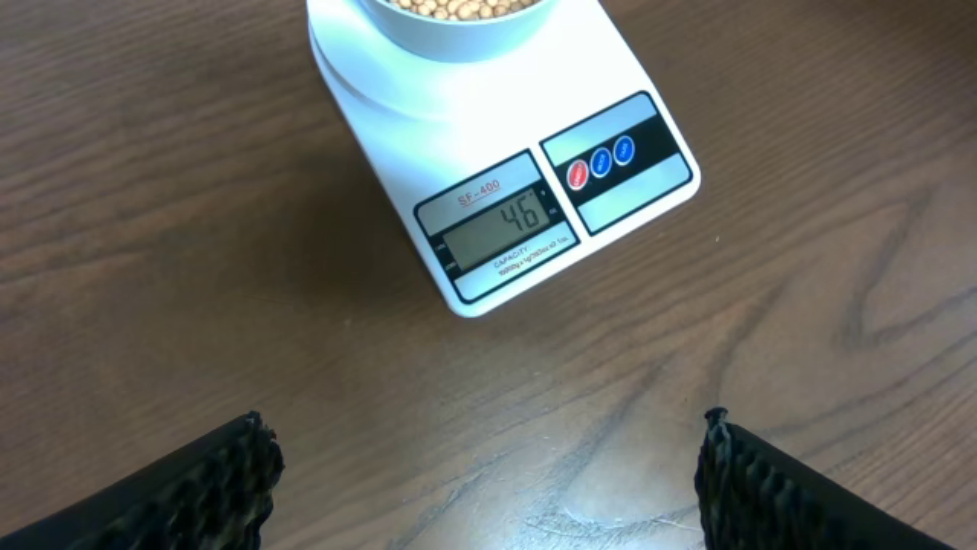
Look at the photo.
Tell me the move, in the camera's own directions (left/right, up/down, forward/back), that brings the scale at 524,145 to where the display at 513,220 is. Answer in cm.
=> 0.6 cm left, 3.9 cm down, 0.4 cm back
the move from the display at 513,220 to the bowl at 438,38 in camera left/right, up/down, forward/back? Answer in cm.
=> 3.3 cm left, 7.2 cm up, 4.2 cm back
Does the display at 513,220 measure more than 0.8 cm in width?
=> yes
